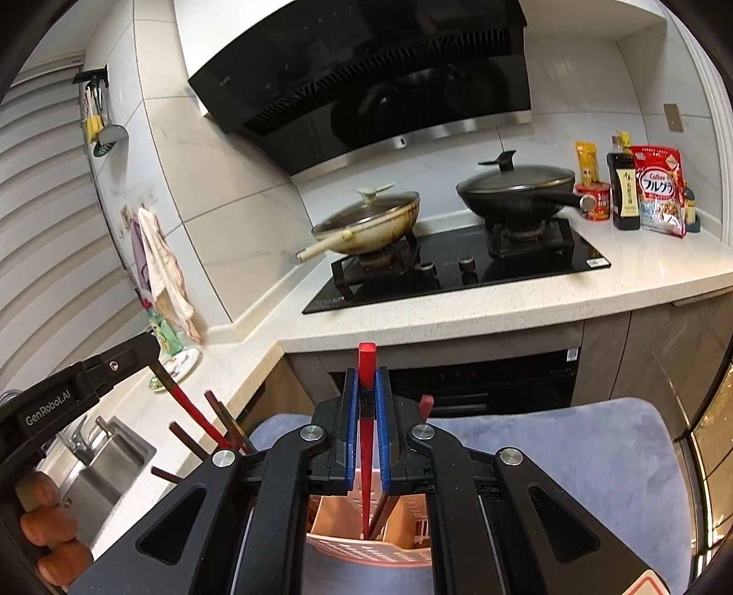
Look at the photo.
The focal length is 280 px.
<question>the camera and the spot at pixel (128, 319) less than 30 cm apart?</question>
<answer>no</answer>
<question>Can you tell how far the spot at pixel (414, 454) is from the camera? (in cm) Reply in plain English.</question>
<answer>Roughly 7.2 cm.</answer>
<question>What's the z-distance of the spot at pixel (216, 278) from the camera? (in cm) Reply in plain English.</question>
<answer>About 67.1 cm from the camera.</answer>
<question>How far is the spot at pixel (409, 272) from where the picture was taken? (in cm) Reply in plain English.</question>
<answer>The camera is 73.2 cm from the spot at pixel (409, 272).</answer>
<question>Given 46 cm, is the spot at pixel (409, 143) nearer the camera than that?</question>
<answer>no</answer>
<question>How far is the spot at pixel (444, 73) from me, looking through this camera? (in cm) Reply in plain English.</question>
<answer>Somewhere near 57.1 cm.</answer>
